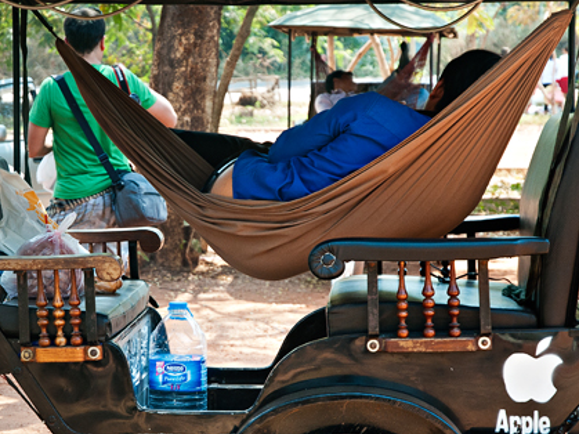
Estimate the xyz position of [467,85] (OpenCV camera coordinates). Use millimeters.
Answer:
(589, -437, 3196)

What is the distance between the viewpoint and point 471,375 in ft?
9.23

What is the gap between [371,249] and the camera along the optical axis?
8.96 ft

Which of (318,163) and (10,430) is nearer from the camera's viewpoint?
(318,163)

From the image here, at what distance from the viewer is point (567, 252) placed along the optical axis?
2841 millimetres

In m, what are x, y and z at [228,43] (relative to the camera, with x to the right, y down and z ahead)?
(-2.26, -6.41, 34.89)

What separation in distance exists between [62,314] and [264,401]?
68cm

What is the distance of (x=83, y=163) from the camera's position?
4838 mm

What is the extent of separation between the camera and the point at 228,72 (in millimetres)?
11264

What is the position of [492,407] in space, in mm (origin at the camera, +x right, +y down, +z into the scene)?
(602, 566, 2828)

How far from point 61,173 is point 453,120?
2.66 meters

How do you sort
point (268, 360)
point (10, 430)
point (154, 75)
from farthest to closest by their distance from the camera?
point (154, 75) > point (268, 360) > point (10, 430)

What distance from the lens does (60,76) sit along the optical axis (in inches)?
186

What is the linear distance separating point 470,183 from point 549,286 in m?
0.39

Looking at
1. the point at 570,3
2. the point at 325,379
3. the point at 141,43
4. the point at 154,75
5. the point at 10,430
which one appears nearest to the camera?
the point at 325,379

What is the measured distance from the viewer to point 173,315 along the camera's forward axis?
3315mm

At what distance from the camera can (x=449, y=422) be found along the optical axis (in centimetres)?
275

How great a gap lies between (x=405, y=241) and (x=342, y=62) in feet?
104

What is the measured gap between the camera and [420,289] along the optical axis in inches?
128

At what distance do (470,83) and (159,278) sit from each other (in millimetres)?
5759

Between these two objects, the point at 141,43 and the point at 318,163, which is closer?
the point at 318,163

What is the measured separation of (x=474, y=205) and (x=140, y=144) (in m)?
1.15

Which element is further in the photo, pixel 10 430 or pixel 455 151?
pixel 10 430
